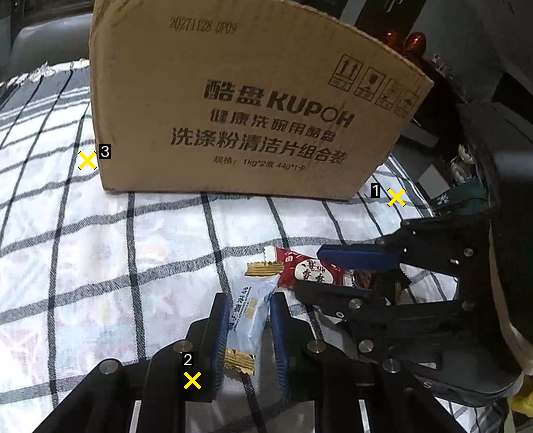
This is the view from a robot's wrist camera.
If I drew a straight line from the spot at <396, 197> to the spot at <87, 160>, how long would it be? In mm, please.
365 mm

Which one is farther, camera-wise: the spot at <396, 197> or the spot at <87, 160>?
The spot at <396, 197>

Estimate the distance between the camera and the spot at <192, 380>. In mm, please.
65 mm

